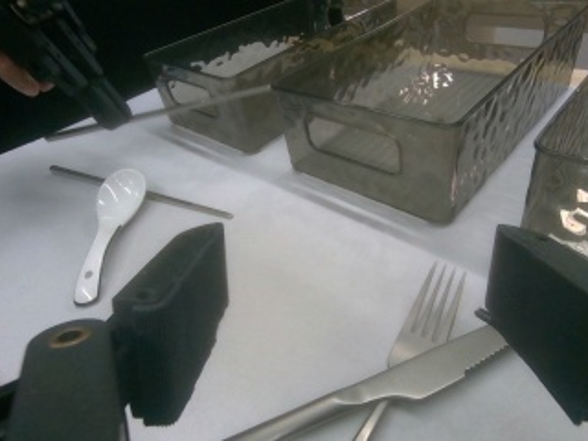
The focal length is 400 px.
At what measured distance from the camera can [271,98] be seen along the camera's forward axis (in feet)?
1.226

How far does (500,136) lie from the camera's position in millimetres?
275

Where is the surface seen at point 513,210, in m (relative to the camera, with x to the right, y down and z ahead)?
(0.152, -0.007, 0.265)

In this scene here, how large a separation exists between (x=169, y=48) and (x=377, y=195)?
292 millimetres

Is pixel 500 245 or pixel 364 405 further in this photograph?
pixel 364 405

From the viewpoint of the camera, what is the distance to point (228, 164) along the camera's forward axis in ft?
1.252

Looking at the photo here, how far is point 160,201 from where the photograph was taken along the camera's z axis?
35.4 centimetres

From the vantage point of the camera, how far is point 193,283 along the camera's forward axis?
0.256ft

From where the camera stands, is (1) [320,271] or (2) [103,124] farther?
(2) [103,124]

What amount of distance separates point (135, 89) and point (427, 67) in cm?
44.5

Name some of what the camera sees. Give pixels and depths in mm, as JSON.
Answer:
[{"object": "knife", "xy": [410, 377], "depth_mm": 190}, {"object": "fork", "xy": [429, 318], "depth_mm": 214}]

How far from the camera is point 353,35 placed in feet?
1.369

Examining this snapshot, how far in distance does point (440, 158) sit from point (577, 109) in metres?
0.093

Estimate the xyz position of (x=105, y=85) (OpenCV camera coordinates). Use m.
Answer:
(-0.166, -0.120, 0.364)

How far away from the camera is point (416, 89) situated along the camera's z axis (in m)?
0.429

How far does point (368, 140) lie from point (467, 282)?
0.117 meters

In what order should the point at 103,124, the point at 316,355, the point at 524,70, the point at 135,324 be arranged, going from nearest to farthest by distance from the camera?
the point at 135,324
the point at 316,355
the point at 524,70
the point at 103,124

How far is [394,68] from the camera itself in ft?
1.353
